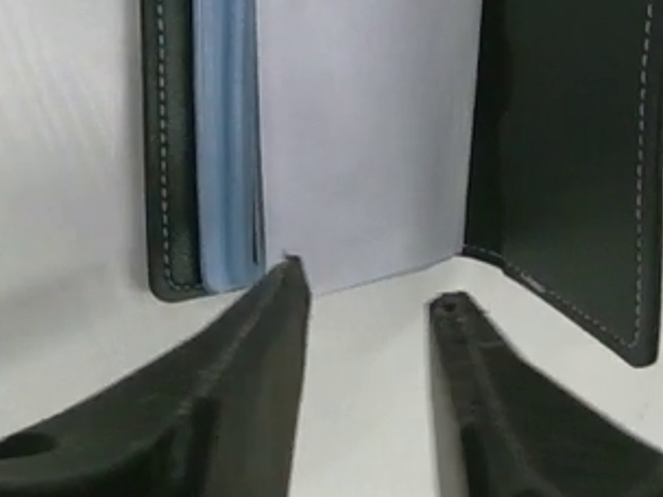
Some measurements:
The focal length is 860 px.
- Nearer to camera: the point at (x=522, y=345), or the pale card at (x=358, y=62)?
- the pale card at (x=358, y=62)
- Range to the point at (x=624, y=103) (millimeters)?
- 155 mm
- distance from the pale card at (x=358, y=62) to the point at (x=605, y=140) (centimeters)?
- 6.0 cm
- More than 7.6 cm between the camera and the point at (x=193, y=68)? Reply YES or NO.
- YES
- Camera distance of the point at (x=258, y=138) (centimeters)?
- 18.5 cm
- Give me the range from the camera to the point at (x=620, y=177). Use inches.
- 6.3 in
